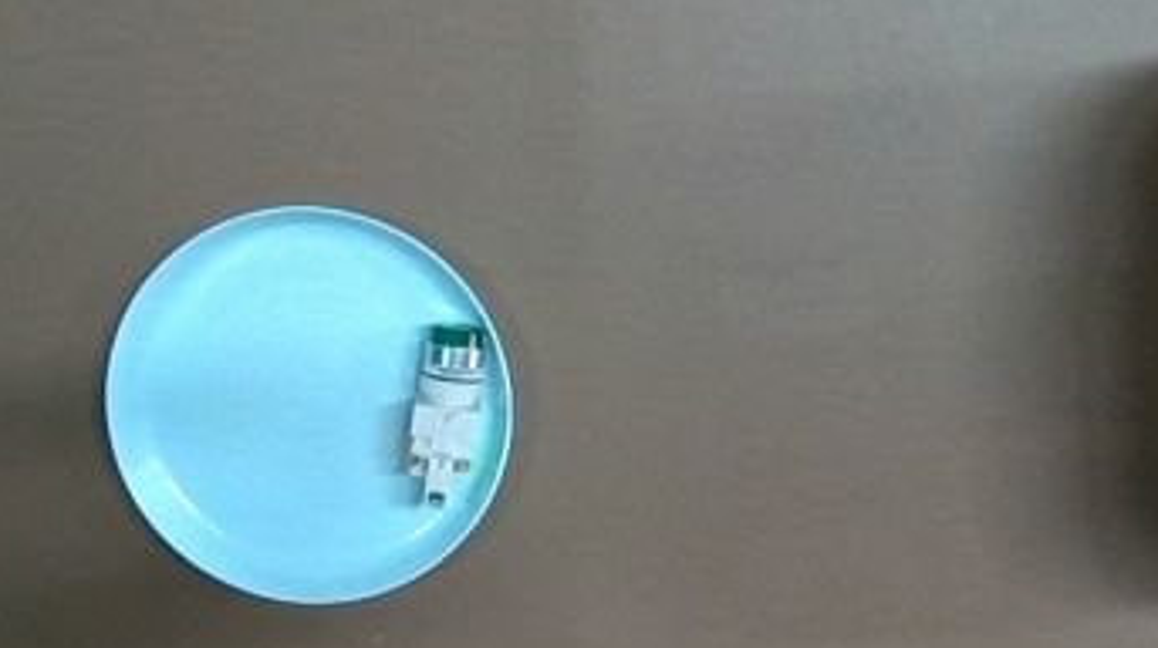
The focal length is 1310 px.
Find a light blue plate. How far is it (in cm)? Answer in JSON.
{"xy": [265, 352], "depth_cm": 60.3}
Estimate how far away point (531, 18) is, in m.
0.576
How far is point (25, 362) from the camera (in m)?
0.608
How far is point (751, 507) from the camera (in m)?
0.620
